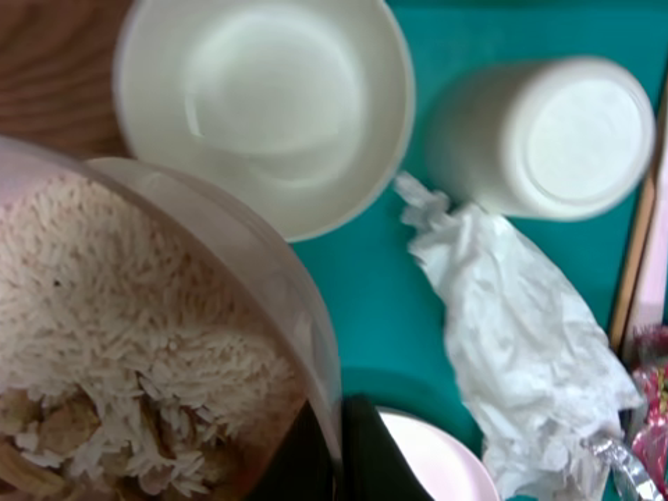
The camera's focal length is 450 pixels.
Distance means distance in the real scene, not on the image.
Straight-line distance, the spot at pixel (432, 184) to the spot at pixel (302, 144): 71 mm.
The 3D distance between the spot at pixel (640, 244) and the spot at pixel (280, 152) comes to 206 mm.
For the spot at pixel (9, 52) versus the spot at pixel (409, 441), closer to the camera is the spot at pixel (9, 52).
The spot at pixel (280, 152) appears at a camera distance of 233 mm.
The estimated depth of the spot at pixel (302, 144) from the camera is 232 mm.
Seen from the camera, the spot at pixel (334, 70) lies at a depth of 224 mm.
